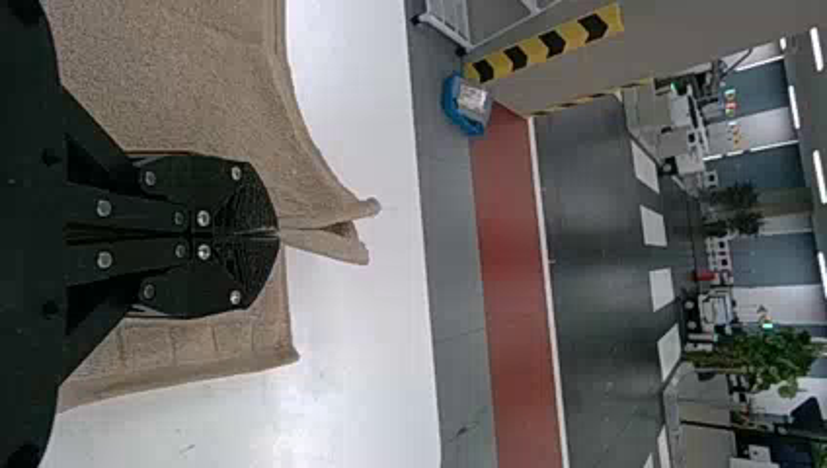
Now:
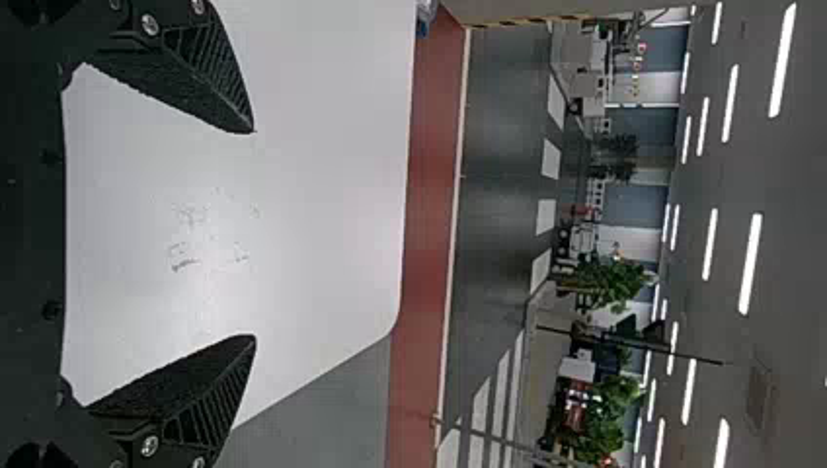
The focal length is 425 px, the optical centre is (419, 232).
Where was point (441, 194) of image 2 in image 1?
[530, 283]
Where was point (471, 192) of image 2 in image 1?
[563, 276]
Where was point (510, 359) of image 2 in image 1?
[655, 465]
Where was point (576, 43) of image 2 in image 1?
[652, 106]
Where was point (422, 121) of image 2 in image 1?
[495, 214]
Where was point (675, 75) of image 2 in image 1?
[782, 111]
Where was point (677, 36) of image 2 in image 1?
[772, 72]
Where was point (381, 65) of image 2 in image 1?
[369, 188]
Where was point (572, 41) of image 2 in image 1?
[647, 105]
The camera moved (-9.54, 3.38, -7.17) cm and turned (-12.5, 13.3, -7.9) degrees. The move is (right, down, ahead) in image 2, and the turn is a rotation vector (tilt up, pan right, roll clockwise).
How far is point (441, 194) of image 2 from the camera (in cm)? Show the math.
Same point in image 1: (530, 283)
Lens distortion: small
Corrected for the turn = (530, 283) rotated by (12.5, -13.3, 7.9) degrees = (427, 197)
Disparity in x = 427 − 441 = -14 px
Pixels from centre = 427 − 419 = 8 px
Depth = (focal length × move right − pixels from centre × move ahead) / disparity = (425 × (-9.54) − 8 × (-7.17)) / (-14) = (-4054.5 − (-57.36)) / (-14) = -3997.14 / (-14) = 285.5 cm
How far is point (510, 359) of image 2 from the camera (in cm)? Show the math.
Same point in image 1: (655, 465)
Lens distortion: small
Corrected for the turn = (655, 465) rotated by (12.5, -13.3, 7.9) degrees = (503, 361)
Disparity in x = 503 − 510 = -7 px, too small to triangulate
Estimated depth ≈ 576.2 cm
